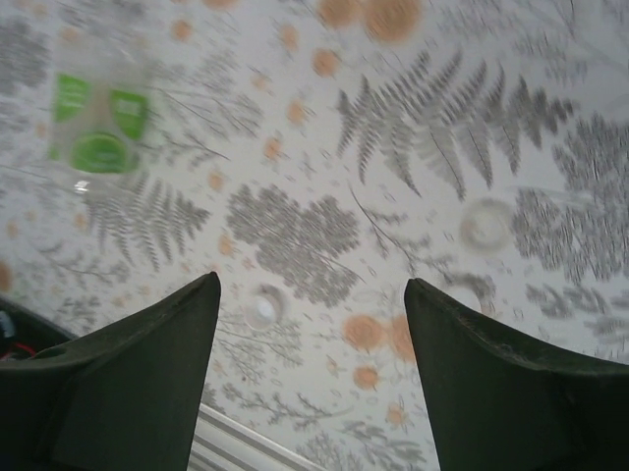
Q1. Which is more close to camera, pixel x=272, y=117 or pixel x=605, y=62?
A1. Pixel x=605, y=62.

Q2. Which is nearer to the camera, would you say: pixel x=134, y=140 or pixel x=52, y=235?
A2. Pixel x=134, y=140.

Q3. Please report the distance between the lens and the cap @ x=263, y=307.
A3. 34.1 cm.

Q4. I want to know how far pixel x=87, y=14 is from the camera.
A4. 36.8 cm.

Q5. What's the range from the camera to pixel x=273, y=170?
A5. 32.0 cm.

